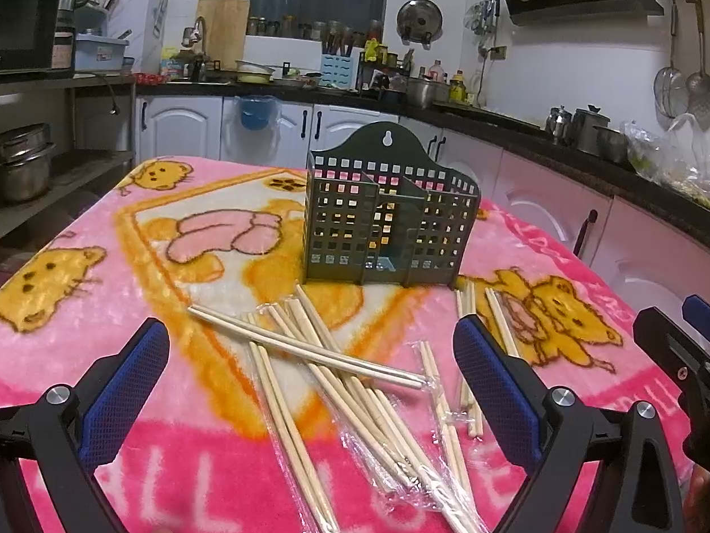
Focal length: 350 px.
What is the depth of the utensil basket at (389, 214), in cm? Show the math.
Actual size ≈ 17.5 cm
Opposite edges: (388, 282), (397, 124)
Size in pixels = √((397 − 388)² + (282 − 124)²) = 158 px
Distance = focal length × actual size / size in pixels = 350 × 17.5 / 158 = 38.8 cm
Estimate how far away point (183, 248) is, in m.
0.39
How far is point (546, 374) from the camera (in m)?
0.23
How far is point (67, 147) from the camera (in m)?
1.40
